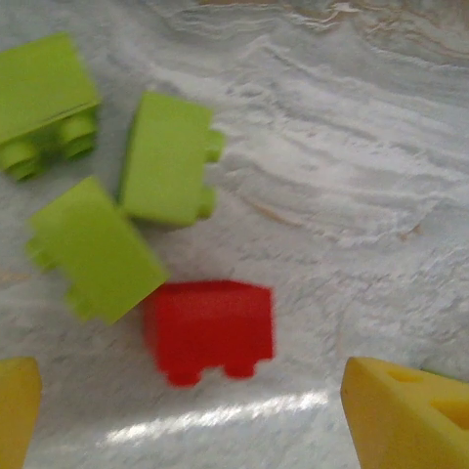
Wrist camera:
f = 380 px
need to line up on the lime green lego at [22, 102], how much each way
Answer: 3.9 centimeters to the left; 6.1 centimeters up
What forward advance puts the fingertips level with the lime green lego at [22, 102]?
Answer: about 2.4 centimeters
